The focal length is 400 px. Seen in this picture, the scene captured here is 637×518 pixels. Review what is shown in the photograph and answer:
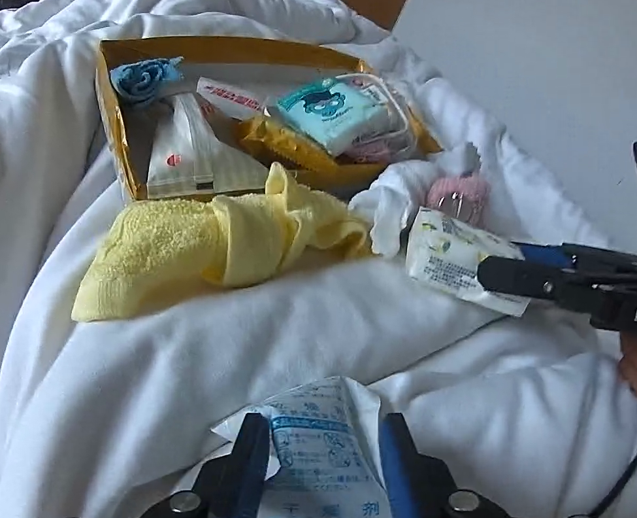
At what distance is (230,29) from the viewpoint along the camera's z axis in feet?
1.263

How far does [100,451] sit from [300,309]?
10.8 cm

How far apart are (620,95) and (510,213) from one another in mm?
1085

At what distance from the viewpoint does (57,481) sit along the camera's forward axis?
0.345ft

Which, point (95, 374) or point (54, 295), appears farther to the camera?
point (54, 295)

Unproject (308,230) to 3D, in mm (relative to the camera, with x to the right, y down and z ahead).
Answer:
(-5, -15, 216)

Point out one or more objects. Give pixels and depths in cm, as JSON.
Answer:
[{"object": "white duvet", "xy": [0, 337], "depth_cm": 17.5}]

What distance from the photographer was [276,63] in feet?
1.297

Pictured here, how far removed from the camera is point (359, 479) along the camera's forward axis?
0.348ft

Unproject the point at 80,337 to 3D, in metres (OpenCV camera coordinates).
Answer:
(-0.101, 0.029, 0.146)

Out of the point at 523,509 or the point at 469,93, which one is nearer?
the point at 523,509

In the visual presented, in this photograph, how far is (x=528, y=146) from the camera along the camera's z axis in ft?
4.981

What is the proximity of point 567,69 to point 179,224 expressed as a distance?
1710mm

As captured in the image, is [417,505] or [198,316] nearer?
[417,505]

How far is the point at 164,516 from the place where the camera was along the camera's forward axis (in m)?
0.063

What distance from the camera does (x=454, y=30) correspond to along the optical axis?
1662 millimetres

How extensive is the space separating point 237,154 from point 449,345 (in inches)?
6.48

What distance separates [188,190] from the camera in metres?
0.216
